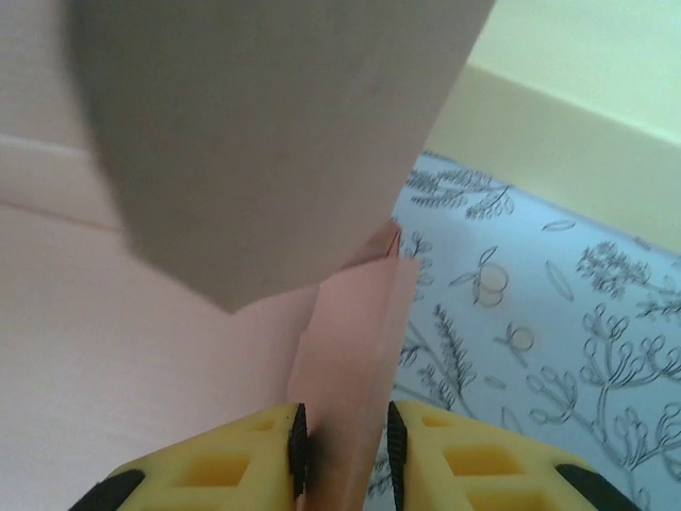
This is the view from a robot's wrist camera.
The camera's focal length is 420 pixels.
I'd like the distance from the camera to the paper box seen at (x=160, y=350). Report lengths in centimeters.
approximately 12.0 cm

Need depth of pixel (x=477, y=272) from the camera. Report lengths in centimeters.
approximately 13.1 cm

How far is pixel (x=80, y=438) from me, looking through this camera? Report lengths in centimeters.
approximately 11.3 cm

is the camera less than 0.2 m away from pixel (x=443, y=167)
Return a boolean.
true

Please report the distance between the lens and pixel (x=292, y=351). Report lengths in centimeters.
approximately 12.3 cm

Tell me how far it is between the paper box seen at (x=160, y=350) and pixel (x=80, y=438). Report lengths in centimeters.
approximately 3.1 cm

